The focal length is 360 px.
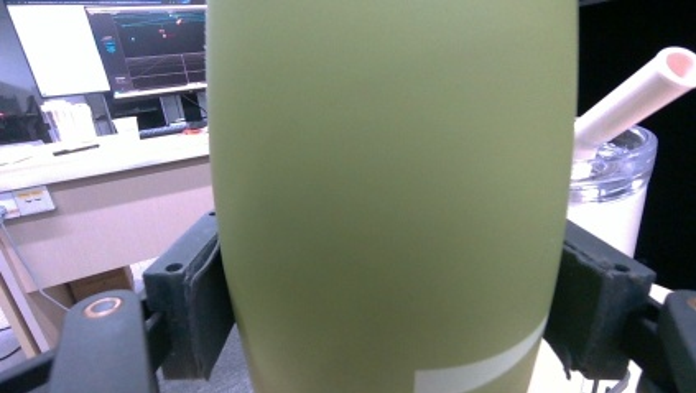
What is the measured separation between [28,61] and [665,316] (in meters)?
4.13

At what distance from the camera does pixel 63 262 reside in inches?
48.38

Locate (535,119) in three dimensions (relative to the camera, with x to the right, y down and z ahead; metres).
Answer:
(0.027, -0.011, 0.052)

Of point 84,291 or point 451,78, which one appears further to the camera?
point 84,291

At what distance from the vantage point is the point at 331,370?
0.209 feet

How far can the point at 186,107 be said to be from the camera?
173.8 cm

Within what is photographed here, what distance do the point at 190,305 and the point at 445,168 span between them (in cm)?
5.4

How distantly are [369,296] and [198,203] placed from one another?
1446 millimetres

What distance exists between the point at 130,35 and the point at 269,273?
1.79 m

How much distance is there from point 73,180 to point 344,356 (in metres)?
1.42

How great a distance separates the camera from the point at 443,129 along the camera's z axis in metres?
0.05

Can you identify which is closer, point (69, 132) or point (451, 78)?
point (451, 78)

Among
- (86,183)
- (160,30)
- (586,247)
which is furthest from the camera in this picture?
(160,30)

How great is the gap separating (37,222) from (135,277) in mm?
828

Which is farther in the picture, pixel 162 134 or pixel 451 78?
pixel 162 134

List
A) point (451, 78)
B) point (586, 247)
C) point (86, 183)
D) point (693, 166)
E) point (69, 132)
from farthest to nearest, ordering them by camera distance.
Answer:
point (69, 132) → point (86, 183) → point (693, 166) → point (586, 247) → point (451, 78)

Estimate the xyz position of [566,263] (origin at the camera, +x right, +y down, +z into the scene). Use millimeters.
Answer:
(47, 15, 76)

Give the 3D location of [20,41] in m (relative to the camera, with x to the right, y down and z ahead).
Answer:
(-2.666, -1.260, 2.879)

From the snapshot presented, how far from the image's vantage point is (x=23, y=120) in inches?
125.42

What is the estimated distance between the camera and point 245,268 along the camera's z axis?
0.06 m

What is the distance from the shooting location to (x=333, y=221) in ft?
0.17

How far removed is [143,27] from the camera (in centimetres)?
147.0

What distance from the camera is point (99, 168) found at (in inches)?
46.22
